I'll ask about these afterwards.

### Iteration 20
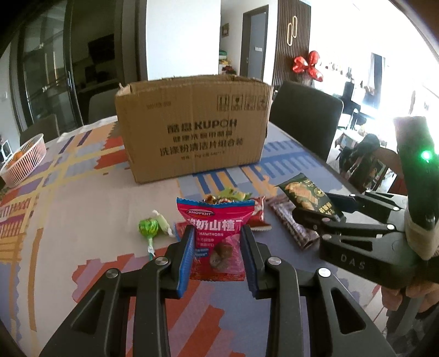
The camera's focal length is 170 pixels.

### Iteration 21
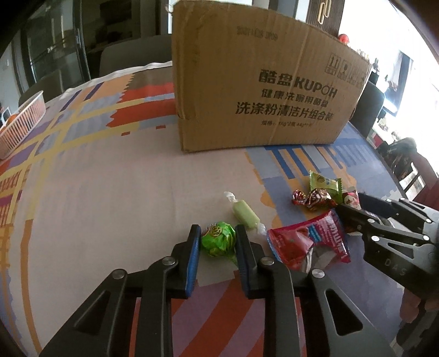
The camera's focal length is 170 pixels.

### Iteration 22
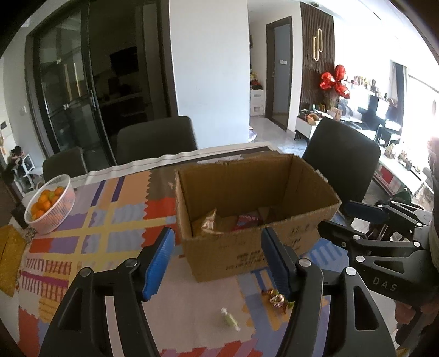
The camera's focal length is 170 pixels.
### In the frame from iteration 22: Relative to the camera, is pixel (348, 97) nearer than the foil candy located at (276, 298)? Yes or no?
no

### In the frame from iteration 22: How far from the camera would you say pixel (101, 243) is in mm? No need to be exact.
329mm

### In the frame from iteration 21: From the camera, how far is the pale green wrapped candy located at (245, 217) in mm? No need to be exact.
128mm

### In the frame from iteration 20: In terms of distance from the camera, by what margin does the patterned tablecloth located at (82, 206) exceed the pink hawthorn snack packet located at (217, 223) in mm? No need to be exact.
109mm

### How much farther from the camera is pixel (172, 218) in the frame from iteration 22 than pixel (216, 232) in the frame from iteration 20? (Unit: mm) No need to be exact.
280mm

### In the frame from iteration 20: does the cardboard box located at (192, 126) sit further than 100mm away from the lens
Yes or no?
yes

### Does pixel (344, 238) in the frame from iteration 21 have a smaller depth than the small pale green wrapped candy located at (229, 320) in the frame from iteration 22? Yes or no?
yes

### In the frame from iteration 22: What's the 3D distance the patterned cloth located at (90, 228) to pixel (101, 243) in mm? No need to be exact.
78mm

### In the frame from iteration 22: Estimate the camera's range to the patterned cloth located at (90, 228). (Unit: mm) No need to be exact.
363mm

